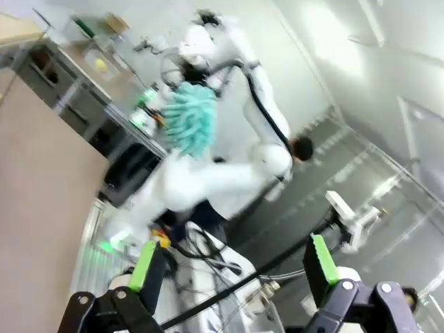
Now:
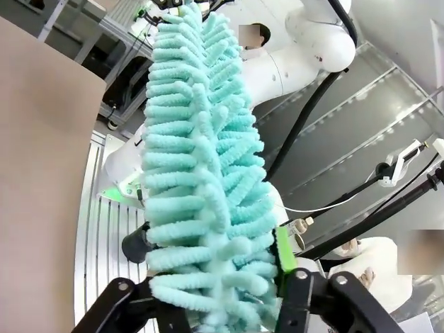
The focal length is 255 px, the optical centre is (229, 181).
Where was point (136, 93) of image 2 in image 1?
[132, 175]
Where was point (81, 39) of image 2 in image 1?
[88, 119]
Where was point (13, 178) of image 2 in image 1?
[36, 217]
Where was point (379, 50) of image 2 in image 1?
[357, 133]
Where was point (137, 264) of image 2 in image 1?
hidden
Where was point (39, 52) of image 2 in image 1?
[57, 130]
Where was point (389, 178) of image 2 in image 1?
[349, 244]
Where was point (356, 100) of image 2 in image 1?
[335, 181]
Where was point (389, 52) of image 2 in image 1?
[366, 132]
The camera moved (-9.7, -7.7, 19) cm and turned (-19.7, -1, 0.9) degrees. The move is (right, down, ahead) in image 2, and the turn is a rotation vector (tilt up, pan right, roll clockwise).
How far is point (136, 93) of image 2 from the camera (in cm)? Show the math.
In image 1: (132, 175)
Lens distortion: too large to triangulate
Depth ≈ 173.4 cm
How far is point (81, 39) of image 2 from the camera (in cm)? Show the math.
In image 1: (88, 119)
Lens distortion: too large to triangulate
Depth ≈ 154.2 cm
